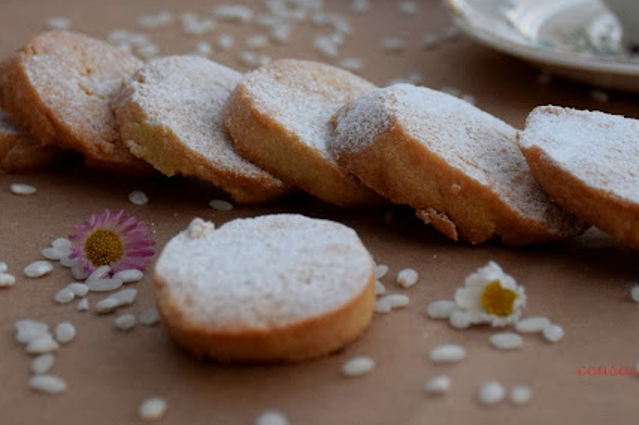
**what length is the pink daisy flower at pixel (112, 242)
[cm] Reply in plain English.**
The estimate for the length of the pink daisy flower at pixel (112, 242) is 1.8 cm.

